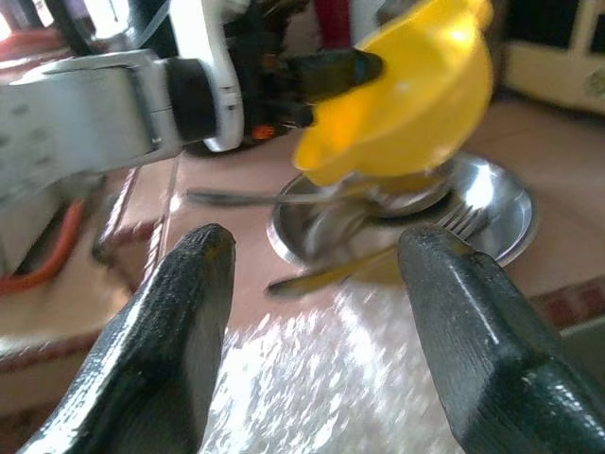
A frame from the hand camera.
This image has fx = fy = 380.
- How far is the point at (519, 154) from where the picture was taken in metres? Just the number.
= 0.324
- Need the farther of the point at (129, 281) and the point at (264, 307) from the camera.
= point at (129, 281)
- i need the depth for the point at (360, 349)
(Unit: metres) Just the number.
= 0.177
- how far away is the point at (465, 232) from the camera in this shot
(Unit: metres) Just the number.
= 0.250
